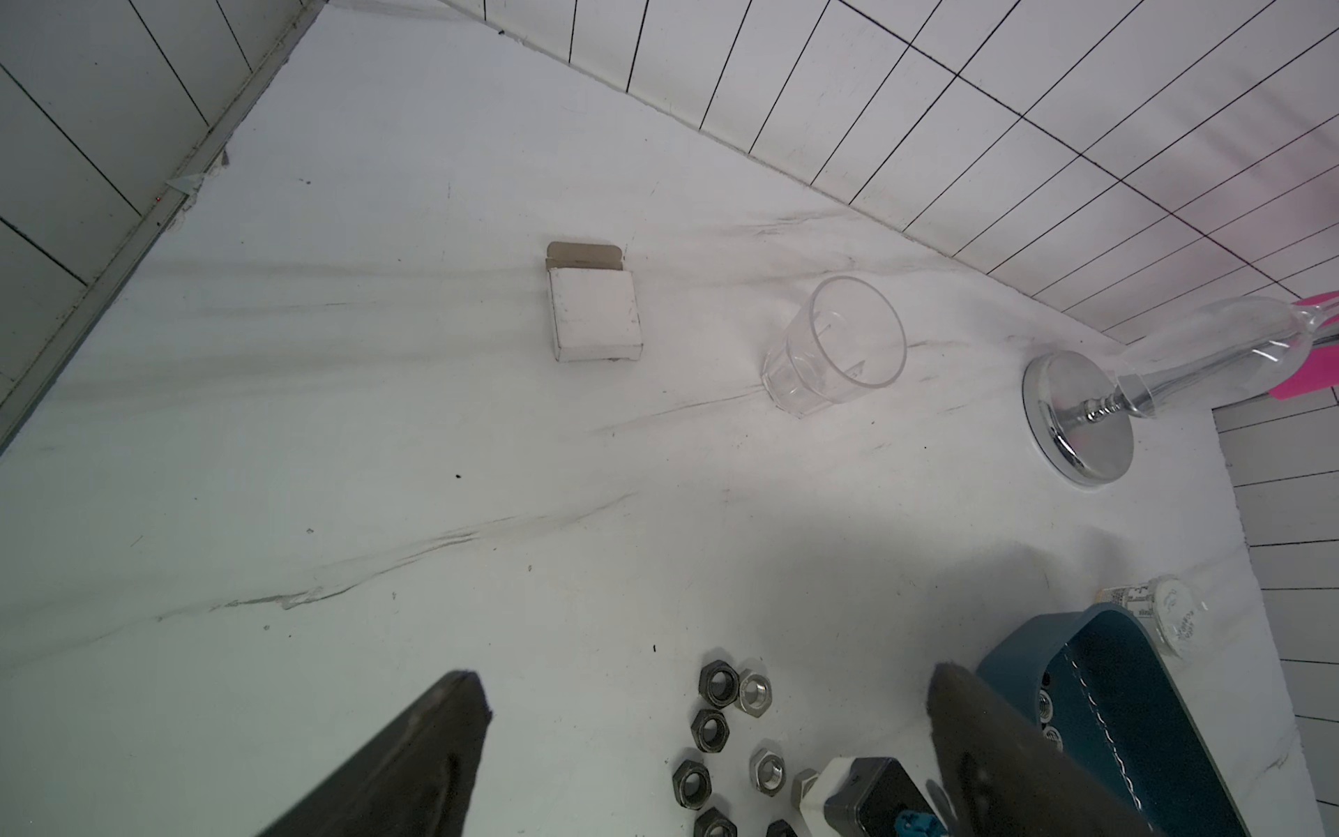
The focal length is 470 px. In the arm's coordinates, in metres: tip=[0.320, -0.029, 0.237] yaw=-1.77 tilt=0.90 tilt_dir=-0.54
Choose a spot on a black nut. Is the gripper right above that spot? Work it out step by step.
Black nut: pixel (718, 681)
Spot straight below the gripper: (548, 635)
Gap right in the image ≈ 0.114 m
Gap up in the image ≈ -0.028 m
Image right, in the arm's axes = (cos(yaw), sin(yaw)) = (cos(-1.77), sin(-1.77)) = (-0.198, -0.980)
Image up, in the arm's axes = (-sin(yaw), cos(yaw)) = (0.980, -0.198)
Move = gap right × image right + gap up × image up = 0.114 × (-0.198, -0.980) + (-0.028) × (0.980, -0.198) = (-0.050, -0.106) m
Target = tip + move = (0.320, -0.029) + (-0.050, -0.106) = (0.270, -0.135) m
Length of the move = √((-0.050)² + (-0.106)²) = 0.117 m
Lined up (within 0.02 m)? 0.117 ≥ 0.02, so no
